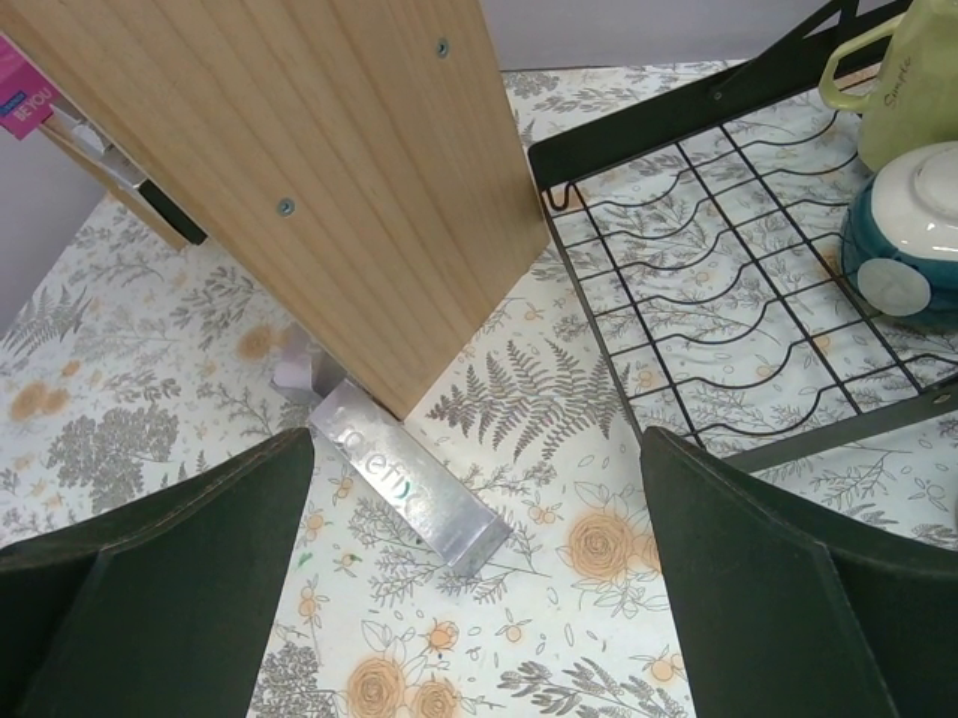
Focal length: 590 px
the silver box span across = 0.04 metres
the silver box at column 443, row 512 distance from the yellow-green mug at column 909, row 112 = 0.39 metres
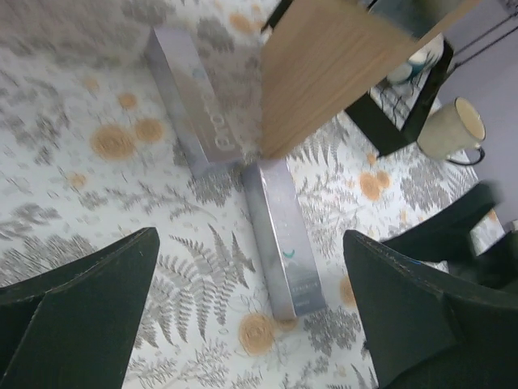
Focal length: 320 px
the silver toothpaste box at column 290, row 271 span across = 0.06 metres
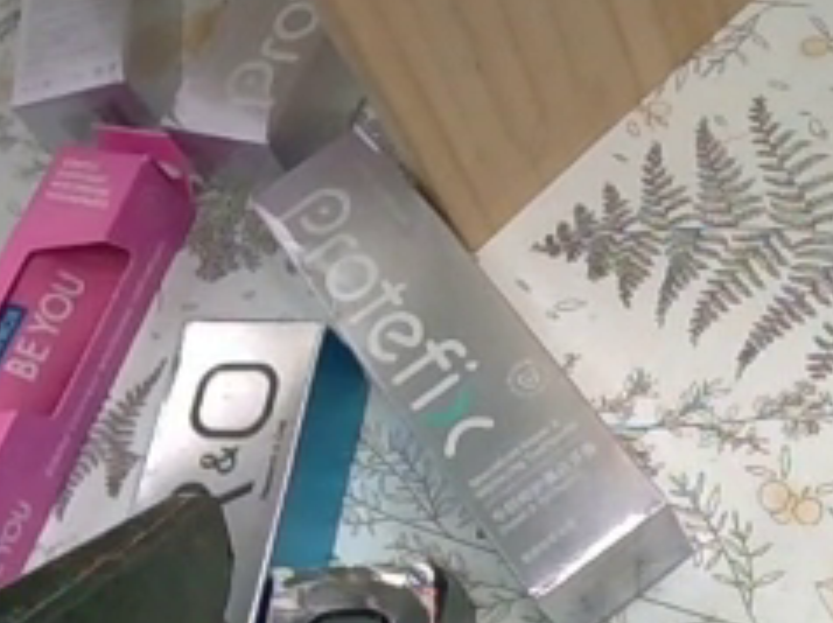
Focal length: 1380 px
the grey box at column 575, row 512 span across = 0.04 metres
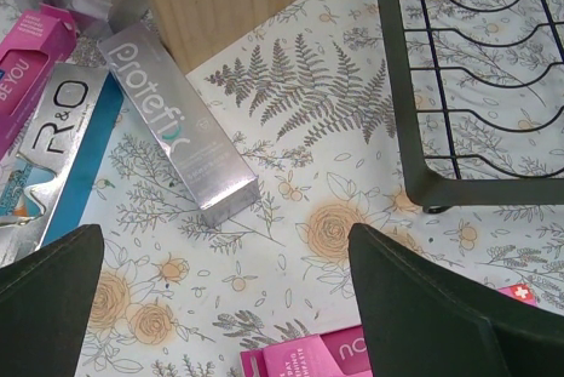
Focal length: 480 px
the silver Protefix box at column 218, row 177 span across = 0.04 metres
